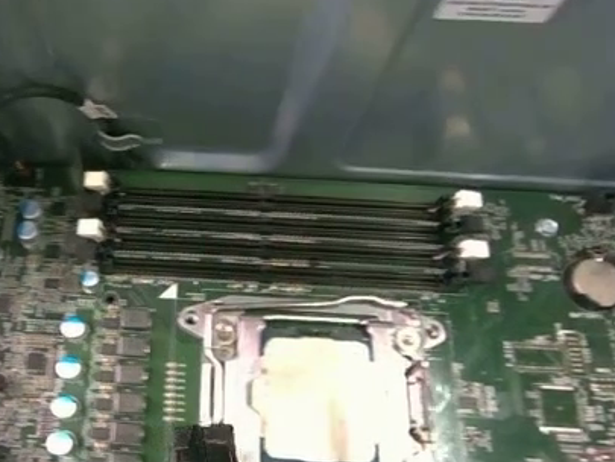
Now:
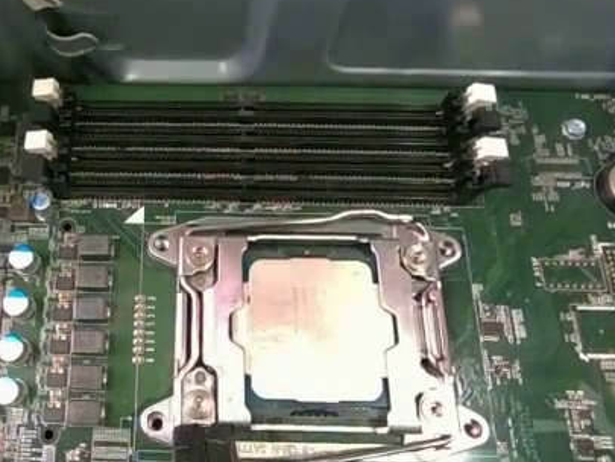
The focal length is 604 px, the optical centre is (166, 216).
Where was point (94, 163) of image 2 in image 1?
[135, 244]
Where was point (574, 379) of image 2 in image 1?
[534, 448]
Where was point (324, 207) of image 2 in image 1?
[330, 290]
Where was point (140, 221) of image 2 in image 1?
[173, 296]
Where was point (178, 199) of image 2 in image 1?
[205, 278]
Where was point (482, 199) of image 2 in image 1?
[465, 289]
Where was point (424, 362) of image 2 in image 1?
[411, 431]
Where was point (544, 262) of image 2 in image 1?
[515, 345]
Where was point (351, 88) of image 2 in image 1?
[357, 183]
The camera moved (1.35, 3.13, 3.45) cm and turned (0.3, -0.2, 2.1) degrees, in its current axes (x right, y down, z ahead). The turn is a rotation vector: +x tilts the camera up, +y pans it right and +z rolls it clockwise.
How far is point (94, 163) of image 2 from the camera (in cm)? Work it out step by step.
Same point in image 1: (135, 244)
Lens distortion: small
Corrected for the turn = (135, 244) rotated by (-0.3, 0.2, -2.1) degrees = (138, 248)
Shift in y = 248 − 163 = 85 px
Pixels from centre = 248 − 216 = 32 px
Depth = (focal length × move down − pixels from centre × move ahead) ÷ shift = (604 × 3.13 − 32 × 3.45) ÷ 85 = (1890.52 − 110.4) ÷ 85 = 1780.12 ÷ 85 = 20.9 cm
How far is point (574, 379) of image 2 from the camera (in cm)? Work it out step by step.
Same point in image 1: (534, 448)
Lens distortion: too large to triangulate
Depth by eye ≈ 18.4 cm
